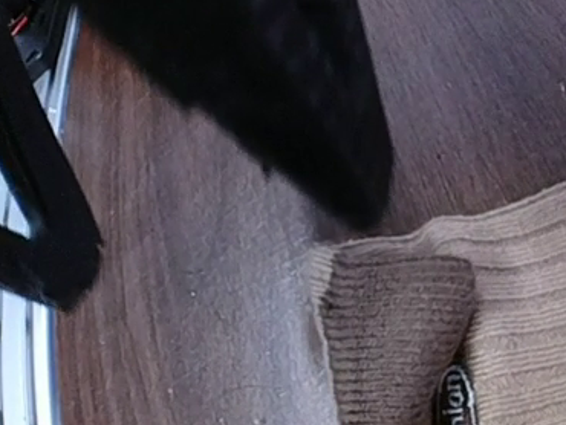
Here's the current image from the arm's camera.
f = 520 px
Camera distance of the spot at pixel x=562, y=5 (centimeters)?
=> Approx. 10.9 centimeters.
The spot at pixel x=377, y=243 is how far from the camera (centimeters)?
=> Approx. 11.4 centimeters.
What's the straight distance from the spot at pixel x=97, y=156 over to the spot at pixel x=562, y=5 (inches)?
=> Approx. 7.0 inches.
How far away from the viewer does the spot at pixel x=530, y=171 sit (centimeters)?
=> Approx. 10.2 centimeters.
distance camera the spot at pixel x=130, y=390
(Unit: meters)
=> Approx. 0.150 meters.
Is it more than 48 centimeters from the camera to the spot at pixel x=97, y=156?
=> No.
